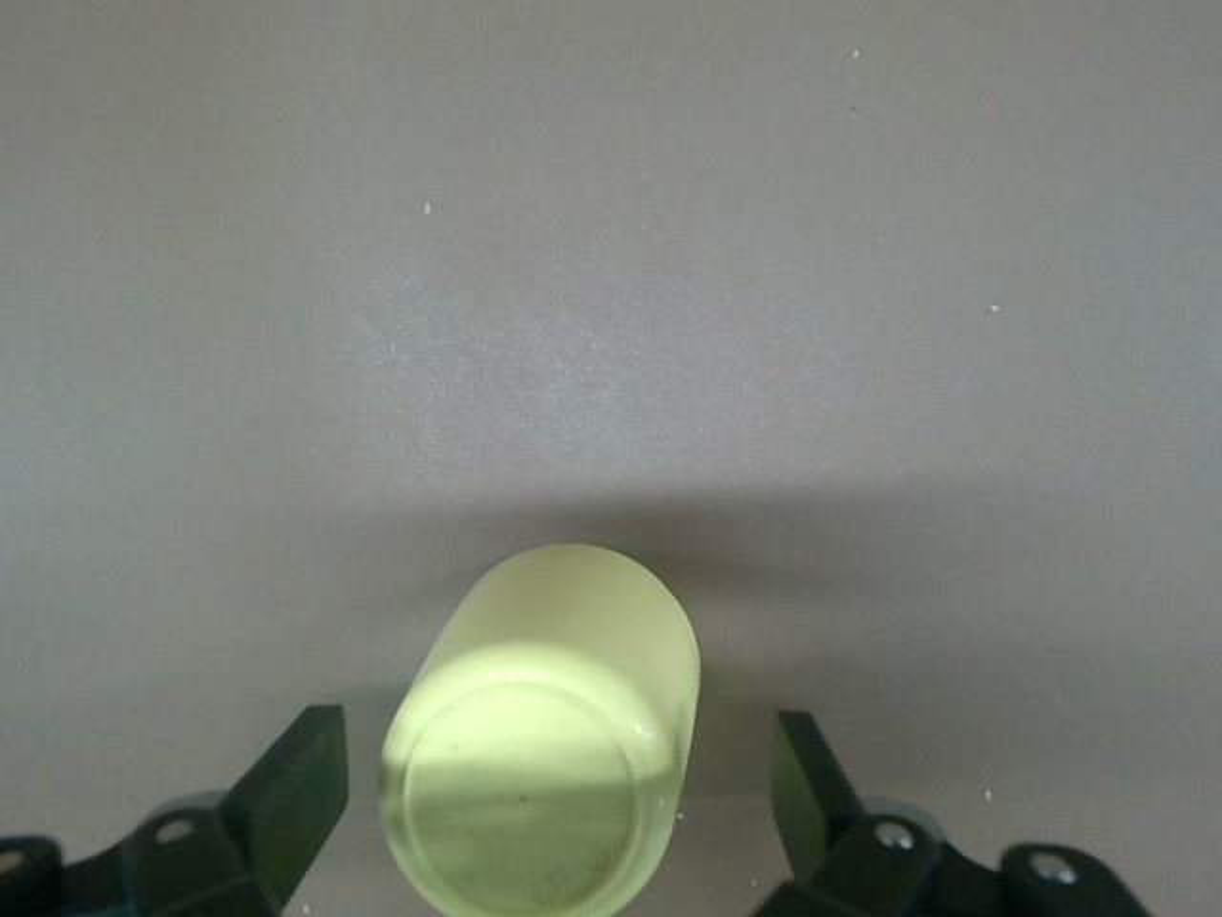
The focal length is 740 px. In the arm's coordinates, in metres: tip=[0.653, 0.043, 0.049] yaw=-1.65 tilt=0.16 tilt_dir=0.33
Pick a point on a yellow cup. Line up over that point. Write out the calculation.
Yellow cup: at (537, 746)
Spot straight below the gripper: (567, 730)
Error right in the image ≈ -0.002 m
Error up in the image ≈ 0.008 m (as if seen from straight overhead; perspective puts the point's pixel below the landing spot)
Image right, in the arm's axes = (cos(yaw), sin(yaw)) = (cos(-1.65), sin(-1.65)) = (-0.079, -0.997)
Image up, in the arm's axes = (-sin(yaw), cos(yaw)) = (0.997, -0.079)
Move = error right * image right + error up * image up = -0.002 * (-0.079, -0.997) + 0.008 * (0.997, -0.079) = (0.008, 0.001) m
Target = tip + move = (0.653, 0.043) + (0.008, 0.001) = (0.661, 0.044) m
Length of the move = sqrt(0.008^2 + 0.001^2) = 0.008 m
Lined up before the move (within 0.02 m)? 0.008 < 0.02, so yes
